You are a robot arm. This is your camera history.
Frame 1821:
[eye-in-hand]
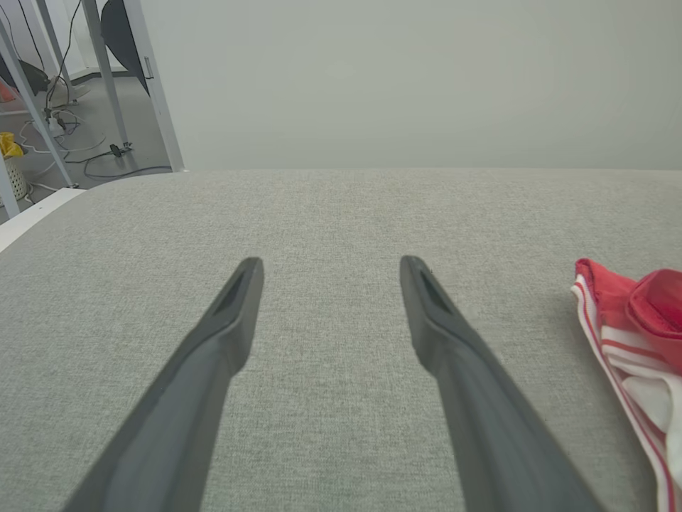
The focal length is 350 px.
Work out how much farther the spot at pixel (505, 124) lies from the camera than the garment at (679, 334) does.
17.4 in.

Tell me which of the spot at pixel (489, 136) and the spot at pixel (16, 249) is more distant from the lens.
The spot at pixel (489, 136).

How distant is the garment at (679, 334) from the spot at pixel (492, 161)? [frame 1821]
21.4 in.

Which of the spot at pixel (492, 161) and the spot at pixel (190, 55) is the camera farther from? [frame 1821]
The spot at pixel (492, 161).

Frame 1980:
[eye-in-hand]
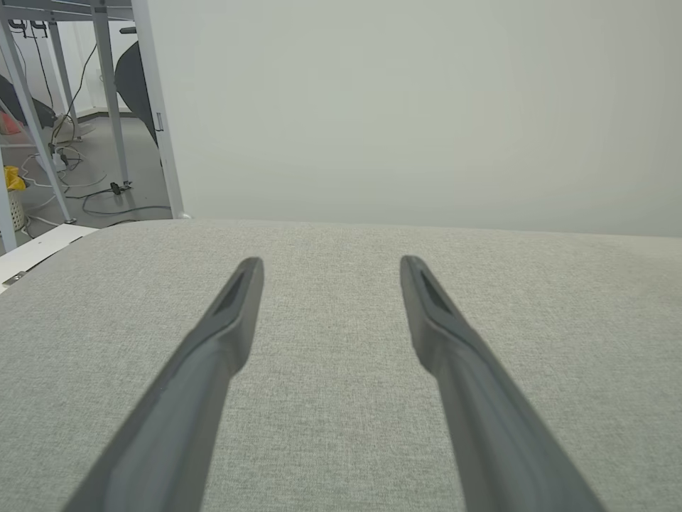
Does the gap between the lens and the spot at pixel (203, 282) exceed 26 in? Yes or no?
No.

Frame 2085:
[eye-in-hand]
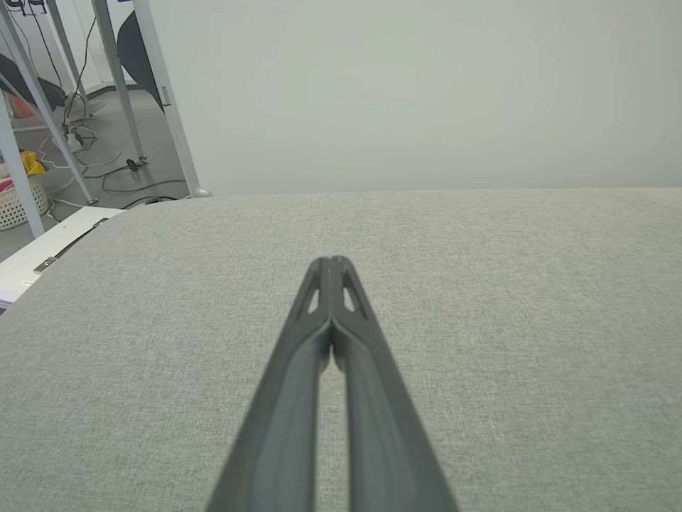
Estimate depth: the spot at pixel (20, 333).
11.4 in.

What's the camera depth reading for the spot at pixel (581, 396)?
9.0 in.

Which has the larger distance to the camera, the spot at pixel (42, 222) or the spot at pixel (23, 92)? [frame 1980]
The spot at pixel (42, 222).

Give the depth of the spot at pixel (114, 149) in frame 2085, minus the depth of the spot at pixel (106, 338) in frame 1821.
56.5 in.

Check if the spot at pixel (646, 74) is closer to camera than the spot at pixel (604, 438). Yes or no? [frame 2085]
No.

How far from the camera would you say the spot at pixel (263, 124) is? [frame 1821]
25.0 in.

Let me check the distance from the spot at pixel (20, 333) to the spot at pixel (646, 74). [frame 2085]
35.5 in.

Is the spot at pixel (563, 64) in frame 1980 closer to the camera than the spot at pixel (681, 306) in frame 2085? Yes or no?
No.

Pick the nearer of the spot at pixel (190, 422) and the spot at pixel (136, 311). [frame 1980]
The spot at pixel (190, 422).

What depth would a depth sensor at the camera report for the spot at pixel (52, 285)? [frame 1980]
13.4 in.

